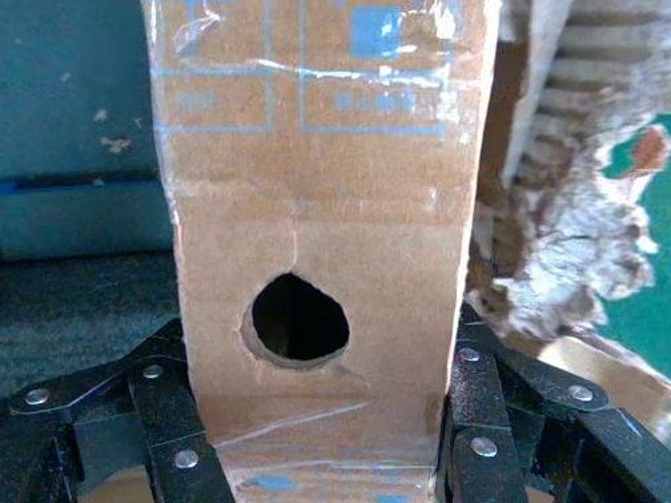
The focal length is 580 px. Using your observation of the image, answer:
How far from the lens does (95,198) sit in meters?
0.304

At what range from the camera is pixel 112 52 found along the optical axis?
288mm

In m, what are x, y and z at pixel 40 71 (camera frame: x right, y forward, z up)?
(-0.148, 0.284, 0.090)

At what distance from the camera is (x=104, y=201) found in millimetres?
305

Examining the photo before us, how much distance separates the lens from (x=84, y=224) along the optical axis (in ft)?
1.012

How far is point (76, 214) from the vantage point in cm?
30.5

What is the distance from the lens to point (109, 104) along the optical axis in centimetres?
29.6

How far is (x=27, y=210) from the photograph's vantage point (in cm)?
29.8

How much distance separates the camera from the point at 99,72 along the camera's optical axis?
290 millimetres

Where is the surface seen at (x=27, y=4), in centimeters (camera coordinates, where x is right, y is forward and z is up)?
(-14.8, 27.3, 11.9)

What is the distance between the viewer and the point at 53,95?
0.289 m
